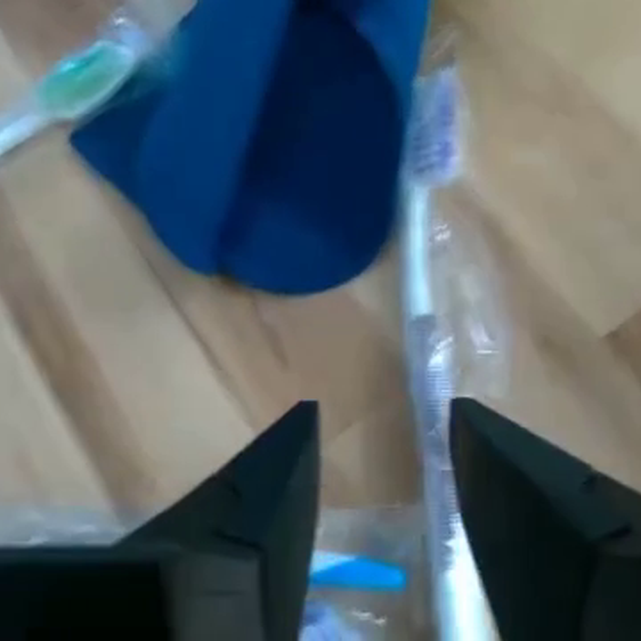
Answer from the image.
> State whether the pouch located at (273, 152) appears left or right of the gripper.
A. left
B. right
A
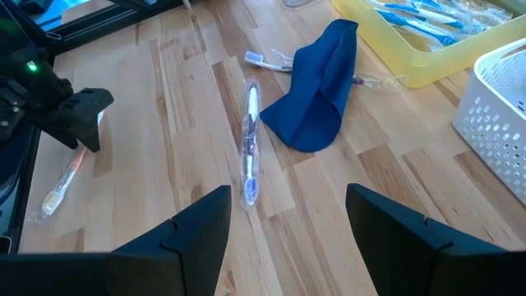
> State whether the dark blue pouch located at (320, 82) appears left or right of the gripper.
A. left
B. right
B
